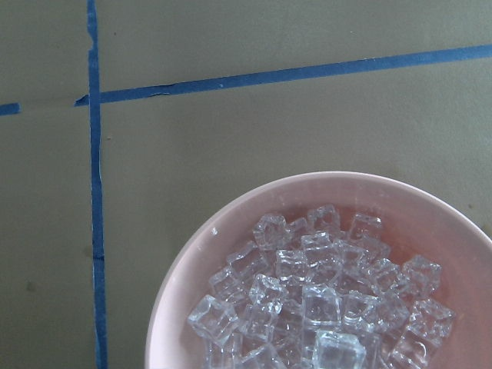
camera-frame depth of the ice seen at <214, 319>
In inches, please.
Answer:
About 9.4 inches.
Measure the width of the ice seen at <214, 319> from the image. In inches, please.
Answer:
About 1.2 inches.
